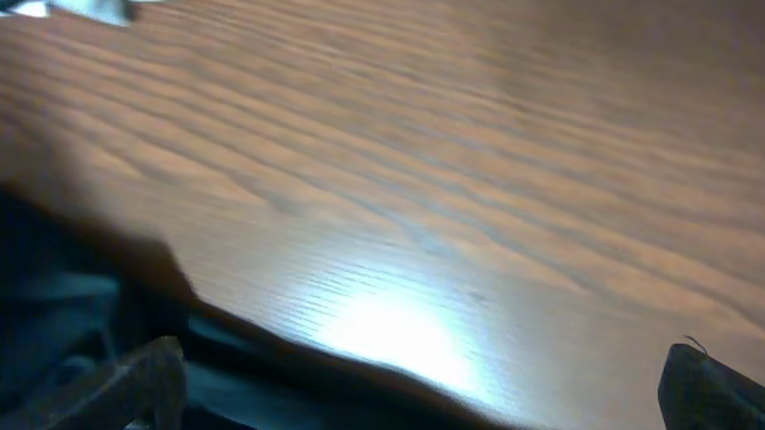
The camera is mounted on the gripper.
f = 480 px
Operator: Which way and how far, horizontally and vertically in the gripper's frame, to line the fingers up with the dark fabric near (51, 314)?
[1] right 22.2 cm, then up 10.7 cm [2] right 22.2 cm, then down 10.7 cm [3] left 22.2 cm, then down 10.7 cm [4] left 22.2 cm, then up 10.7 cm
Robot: [3] left 22.2 cm, then down 10.7 cm
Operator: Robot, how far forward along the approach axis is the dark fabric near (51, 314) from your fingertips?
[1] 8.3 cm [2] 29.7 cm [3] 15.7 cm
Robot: [3] 15.7 cm
